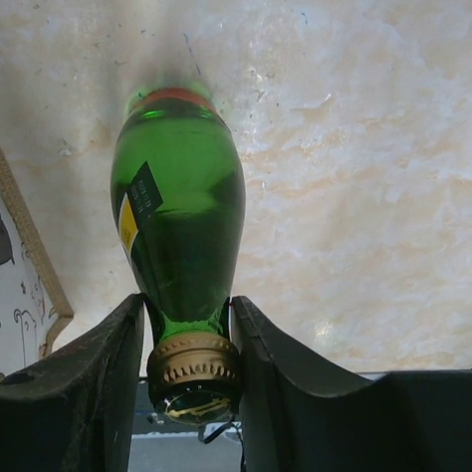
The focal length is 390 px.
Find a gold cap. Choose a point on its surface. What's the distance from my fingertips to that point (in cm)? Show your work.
Where the fingertips would meet: at (189, 295), depth ≈ 14.9 cm
Gold cap: at (195, 370), depth ≈ 10.7 cm
Ahead = object depth − fingertip depth = 10.7 − 14.9 = -4.2 cm
Right of the fingertips ≈ 0.3 cm
Down from the fingertips ≈ 1.5 cm
Straight-line distance = √(ahead² + right² + down²) = √((-4.2)² + 0.3² + 1.5²) = 4.5 cm
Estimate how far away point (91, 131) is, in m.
0.249
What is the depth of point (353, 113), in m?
0.255
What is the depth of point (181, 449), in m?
0.538
